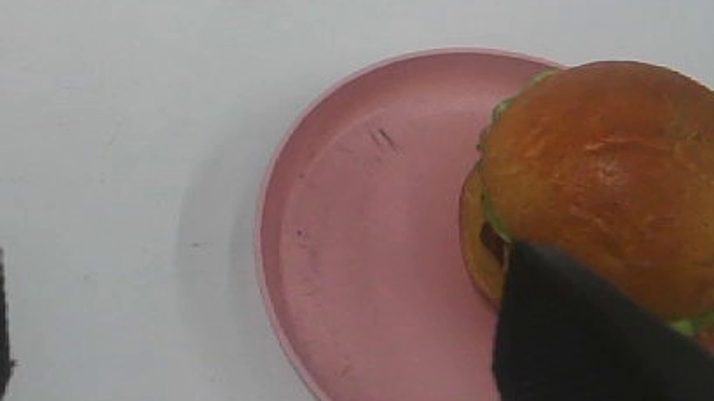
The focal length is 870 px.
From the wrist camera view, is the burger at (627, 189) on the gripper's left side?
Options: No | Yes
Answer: No
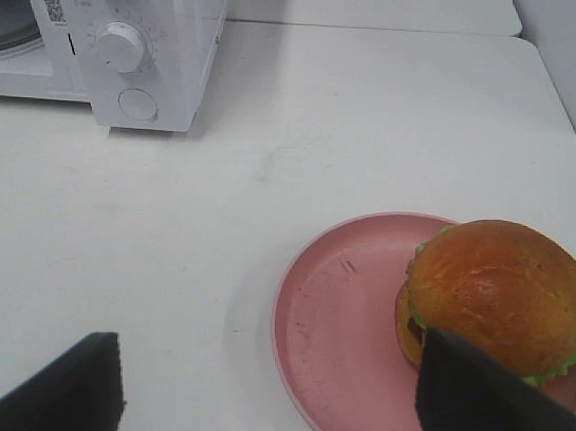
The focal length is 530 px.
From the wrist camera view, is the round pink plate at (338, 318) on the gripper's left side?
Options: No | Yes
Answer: No
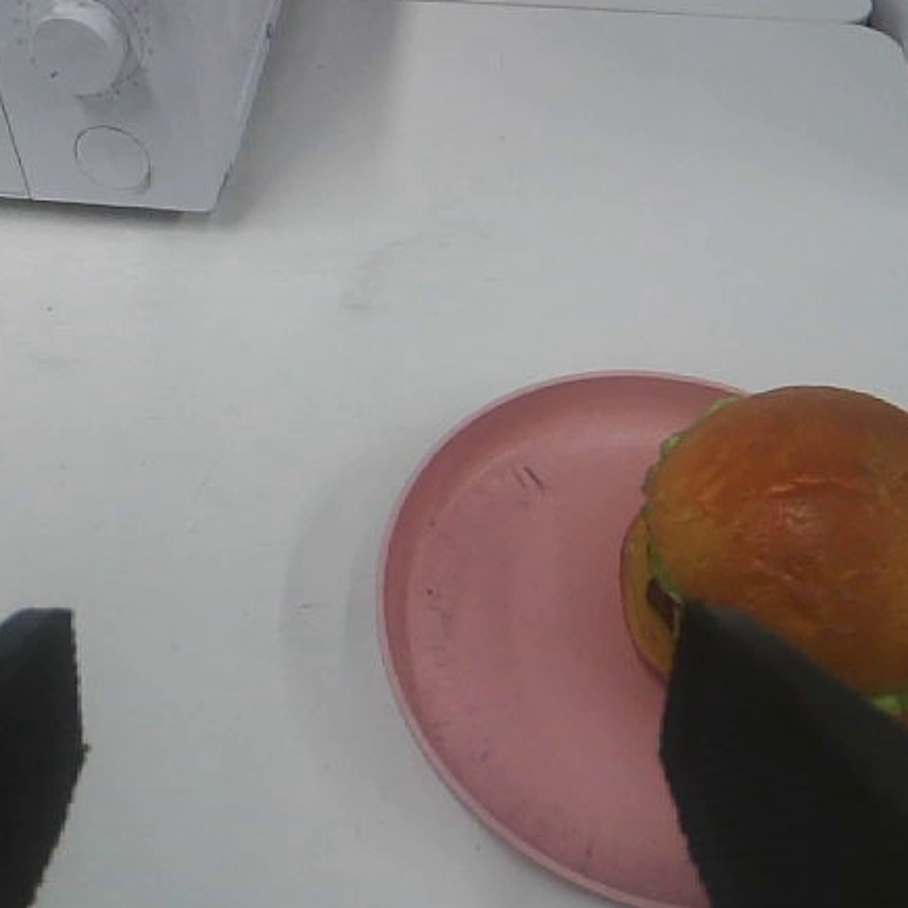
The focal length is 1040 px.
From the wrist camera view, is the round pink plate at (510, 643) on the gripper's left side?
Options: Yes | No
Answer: No
